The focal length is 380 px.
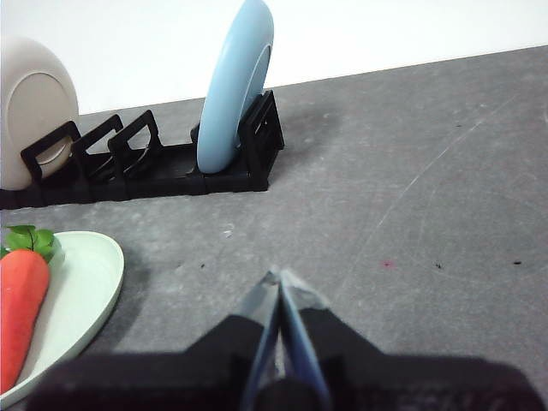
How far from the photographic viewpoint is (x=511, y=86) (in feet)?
1.735

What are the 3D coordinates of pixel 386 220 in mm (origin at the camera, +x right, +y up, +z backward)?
(94, -14, -345)

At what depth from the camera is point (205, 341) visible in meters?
0.084

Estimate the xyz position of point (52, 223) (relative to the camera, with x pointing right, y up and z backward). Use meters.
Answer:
(-0.275, -0.024, -0.467)

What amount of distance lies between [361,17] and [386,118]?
24.7 cm

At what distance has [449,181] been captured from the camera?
1.227ft

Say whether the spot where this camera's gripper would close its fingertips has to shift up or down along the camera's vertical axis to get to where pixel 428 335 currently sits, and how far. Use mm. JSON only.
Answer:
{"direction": "down", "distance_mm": 56}

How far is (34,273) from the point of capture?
13.20 inches

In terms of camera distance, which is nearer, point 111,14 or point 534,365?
point 534,365

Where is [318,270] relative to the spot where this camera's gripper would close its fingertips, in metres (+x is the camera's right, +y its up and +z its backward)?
(0.030, -0.027, -0.176)

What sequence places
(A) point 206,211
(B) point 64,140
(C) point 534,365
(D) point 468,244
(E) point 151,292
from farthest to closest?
(B) point 64,140
(A) point 206,211
(E) point 151,292
(D) point 468,244
(C) point 534,365

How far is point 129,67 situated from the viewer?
788 mm

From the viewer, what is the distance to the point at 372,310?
0.267 meters

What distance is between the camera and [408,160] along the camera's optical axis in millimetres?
423

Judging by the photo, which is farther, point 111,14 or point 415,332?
point 111,14

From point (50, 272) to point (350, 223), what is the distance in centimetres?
29.6

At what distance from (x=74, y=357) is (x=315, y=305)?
251 mm

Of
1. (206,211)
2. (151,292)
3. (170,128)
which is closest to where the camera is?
(151,292)

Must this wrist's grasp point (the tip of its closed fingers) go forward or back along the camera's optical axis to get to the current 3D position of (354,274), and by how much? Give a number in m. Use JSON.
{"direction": "forward", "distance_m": 0.164}

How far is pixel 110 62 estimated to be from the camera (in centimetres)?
78.9

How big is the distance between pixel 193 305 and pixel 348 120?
358mm

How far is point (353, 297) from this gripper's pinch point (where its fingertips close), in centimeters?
16.1

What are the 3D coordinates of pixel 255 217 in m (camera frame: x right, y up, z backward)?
(-0.026, -0.014, -0.390)

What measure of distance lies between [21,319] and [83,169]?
0.223 m

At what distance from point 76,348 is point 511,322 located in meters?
0.291

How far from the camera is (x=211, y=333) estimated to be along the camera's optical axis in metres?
0.087

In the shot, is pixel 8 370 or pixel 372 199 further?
pixel 372 199
